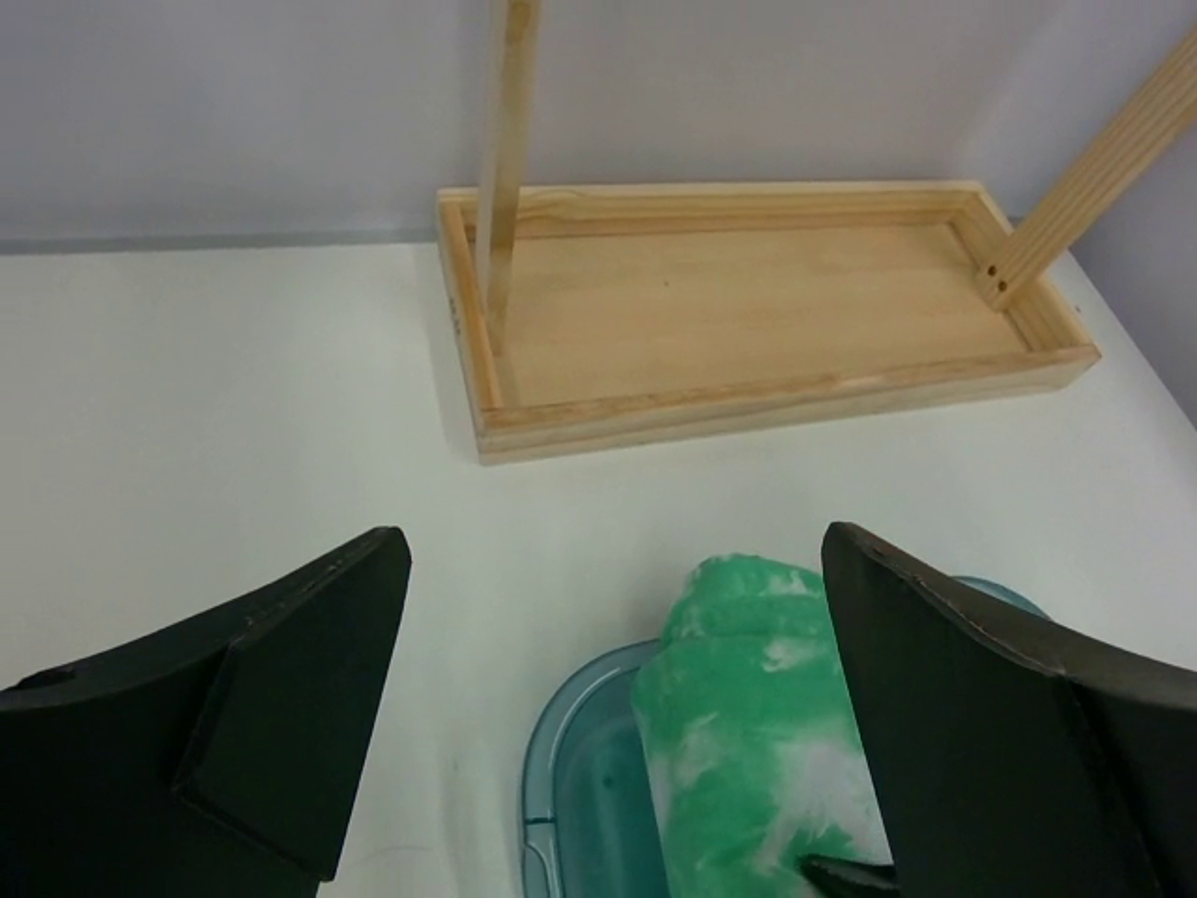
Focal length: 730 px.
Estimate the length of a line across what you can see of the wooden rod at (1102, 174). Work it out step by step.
Real size ~ 4.6 cm
Edge pixels: (1082, 155), (1122, 192)
Size in pixels = sqrt((1122 - 1082)**2 + (192 - 155)**2) = 54 px
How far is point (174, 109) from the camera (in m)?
0.515
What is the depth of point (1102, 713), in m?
0.063
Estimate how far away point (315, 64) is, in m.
0.514
